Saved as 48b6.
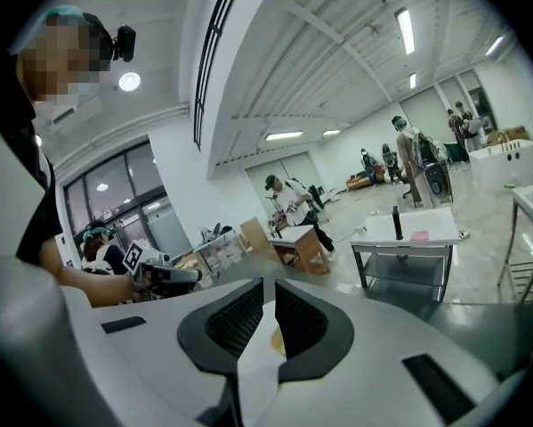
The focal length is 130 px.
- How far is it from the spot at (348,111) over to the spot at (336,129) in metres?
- 0.94 meters
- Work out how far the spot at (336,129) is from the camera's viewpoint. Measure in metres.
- 4.09 meters
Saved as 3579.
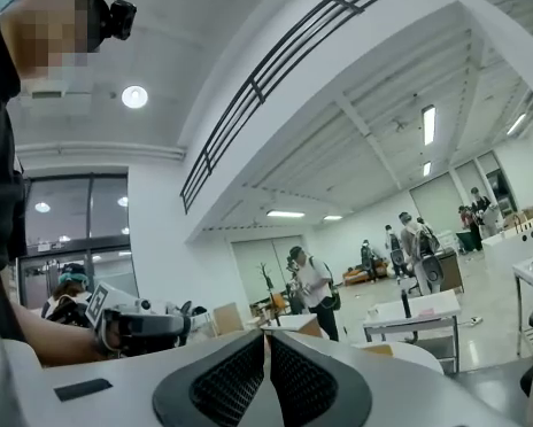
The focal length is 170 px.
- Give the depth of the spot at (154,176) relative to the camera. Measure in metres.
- 3.92 meters
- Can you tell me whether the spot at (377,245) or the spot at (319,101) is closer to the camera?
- the spot at (319,101)
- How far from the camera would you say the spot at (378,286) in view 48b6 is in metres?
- 0.91 meters
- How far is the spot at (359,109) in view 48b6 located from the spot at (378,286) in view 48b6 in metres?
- 4.92 meters
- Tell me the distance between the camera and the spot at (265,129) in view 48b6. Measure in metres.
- 2.87 meters
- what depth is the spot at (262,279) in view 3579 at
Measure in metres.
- 4.60 meters
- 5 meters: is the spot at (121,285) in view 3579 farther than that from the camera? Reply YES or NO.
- NO
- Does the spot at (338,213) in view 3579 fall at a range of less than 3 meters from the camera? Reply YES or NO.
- NO
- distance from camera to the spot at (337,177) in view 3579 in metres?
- 3.49 meters
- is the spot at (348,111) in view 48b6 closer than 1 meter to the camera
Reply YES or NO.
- NO
